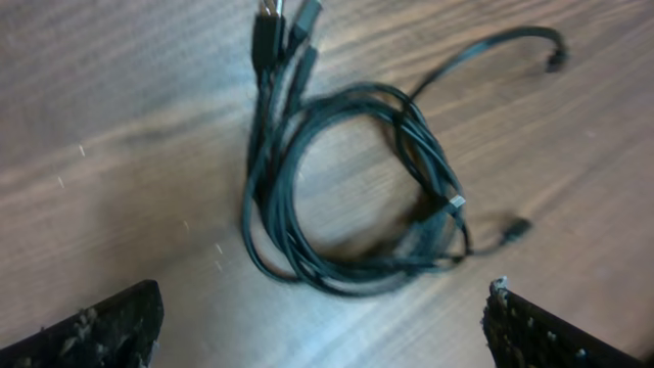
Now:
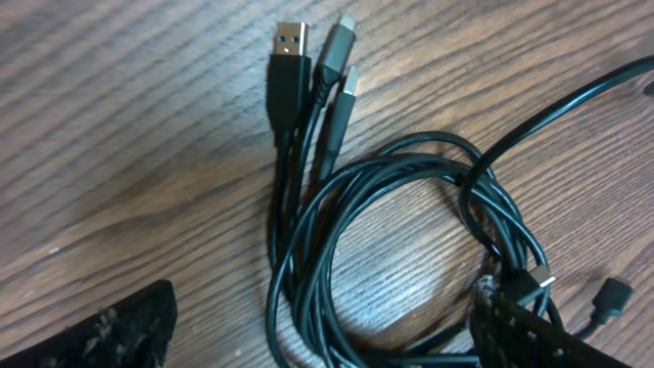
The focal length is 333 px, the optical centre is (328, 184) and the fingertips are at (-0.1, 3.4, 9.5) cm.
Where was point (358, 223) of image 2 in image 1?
[317, 151]
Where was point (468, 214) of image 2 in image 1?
[403, 152]
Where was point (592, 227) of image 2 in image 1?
[505, 177]
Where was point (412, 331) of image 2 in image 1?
[361, 246]
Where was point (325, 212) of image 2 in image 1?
[291, 134]
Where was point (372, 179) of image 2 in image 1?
[328, 112]
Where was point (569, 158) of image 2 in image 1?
[487, 119]
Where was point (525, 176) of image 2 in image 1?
[452, 129]
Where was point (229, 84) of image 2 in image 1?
[223, 34]
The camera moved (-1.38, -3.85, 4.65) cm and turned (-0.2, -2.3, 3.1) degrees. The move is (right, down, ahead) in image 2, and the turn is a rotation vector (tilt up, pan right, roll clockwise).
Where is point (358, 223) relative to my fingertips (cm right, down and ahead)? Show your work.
Match in image 1: (317, 151)
Lens distortion: small
Without the rotation = (317, 151) rotated by (0.2, 2.3, -3.1) degrees = (329, 150)
Shift in y = 150 − 223 = -73 px
Pixels from centre = 150 − 184 = -34 px
Depth = (focal length × move down − pixels from centre × move ahead) / shift = (333 × (-3.85) − (-34) × 4.65) / (-73) = (-1282.05 − (-158.1)) / (-73) = -1123.95 / (-73) = 15.4 cm
Right of the camera = (x − centre x) × depth / focal length = (358 − 328) × 15.4 / 333 = 1.4 cm
Down from the camera = (y − centre y) × depth / focal length = (223 − 184) × 15.4 / 333 = 1.8 cm
From the fingertips = (right, down, depth) − fingertips = (1.4, 1.8, 15.4) − (-0.1, 3.4, 9.5) = (1.5, -1.6, 5.9) cm
Between the fingers? no
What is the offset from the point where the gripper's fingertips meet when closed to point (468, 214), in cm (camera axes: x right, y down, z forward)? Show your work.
Match in image 1: (403, 152)
Lens distortion: small
Without the rotation = (403, 152) rotated by (0.2, 2.3, -3.1) degrees = (415, 146)
Shift in y = 146 − 214 = -68 px
Pixels from centre = 146 − 184 = -38 px
Depth = (focal length × move down − pixels from centre × move ahead) / shift = (333 × (-3.85) − (-38) × 4.65) / (-68) = (-1282.05 − (-176.7)) / (-68) = -1105.35 / (-68) = 16.3 cm
Right of the camera = (x − centre x) × depth / focal length = (468 − 328) × 16.3 / 333 = 6.9 cm
Down from the camera = (y − centre y) × depth / focal length = (214 − 184) × 16.3 / 333 = 1.5 cm
From the fingertips = (right, down, depth) − fingertips = (6.9, 1.5, 16.3) − (-0.1, 3.4, 9.5) = (7.0, -1.9, 6.8) cm
Between the fingers? no
